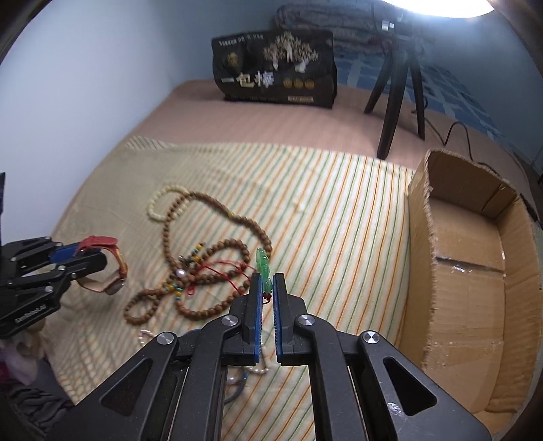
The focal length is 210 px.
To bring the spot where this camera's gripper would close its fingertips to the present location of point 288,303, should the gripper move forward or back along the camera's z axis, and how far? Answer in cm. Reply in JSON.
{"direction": "back", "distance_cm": 3.9}

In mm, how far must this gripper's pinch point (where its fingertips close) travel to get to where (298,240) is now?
71

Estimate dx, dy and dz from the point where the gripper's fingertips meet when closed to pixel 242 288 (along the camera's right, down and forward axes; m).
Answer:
(-0.023, 0.017, 0.044)

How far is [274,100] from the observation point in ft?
1.12

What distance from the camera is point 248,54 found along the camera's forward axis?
28.3 centimetres

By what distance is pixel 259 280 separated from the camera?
0.362 feet

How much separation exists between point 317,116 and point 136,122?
44.4 cm

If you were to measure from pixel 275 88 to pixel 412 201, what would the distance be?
0.30 m

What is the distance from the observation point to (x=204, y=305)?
0.17m

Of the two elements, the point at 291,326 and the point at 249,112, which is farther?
the point at 249,112

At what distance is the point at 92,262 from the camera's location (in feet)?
0.43

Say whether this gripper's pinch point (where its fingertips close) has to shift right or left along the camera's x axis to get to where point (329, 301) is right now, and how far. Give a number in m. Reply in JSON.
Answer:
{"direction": "right", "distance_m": 0.049}

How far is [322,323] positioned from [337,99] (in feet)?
1.32

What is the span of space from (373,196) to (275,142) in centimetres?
15.2

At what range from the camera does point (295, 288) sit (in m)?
0.17

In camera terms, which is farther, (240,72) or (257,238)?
(240,72)

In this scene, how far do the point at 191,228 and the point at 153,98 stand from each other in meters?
0.47

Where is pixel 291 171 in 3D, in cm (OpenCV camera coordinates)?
(2.8, -6.4, 23.9)

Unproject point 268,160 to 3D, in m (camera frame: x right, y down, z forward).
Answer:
(0.001, -0.082, 0.255)

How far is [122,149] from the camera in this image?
348 millimetres

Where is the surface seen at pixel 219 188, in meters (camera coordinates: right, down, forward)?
(-0.058, -0.044, 0.242)

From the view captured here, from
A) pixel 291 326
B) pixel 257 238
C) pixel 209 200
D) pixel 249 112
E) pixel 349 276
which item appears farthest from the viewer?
pixel 249 112

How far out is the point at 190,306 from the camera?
6.76 inches

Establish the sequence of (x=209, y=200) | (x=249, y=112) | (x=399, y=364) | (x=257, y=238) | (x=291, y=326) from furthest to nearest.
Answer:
(x=249, y=112) > (x=209, y=200) > (x=257, y=238) > (x=291, y=326) > (x=399, y=364)

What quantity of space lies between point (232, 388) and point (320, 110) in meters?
0.40

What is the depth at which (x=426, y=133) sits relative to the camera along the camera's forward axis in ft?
0.86

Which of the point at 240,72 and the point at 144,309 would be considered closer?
the point at 144,309
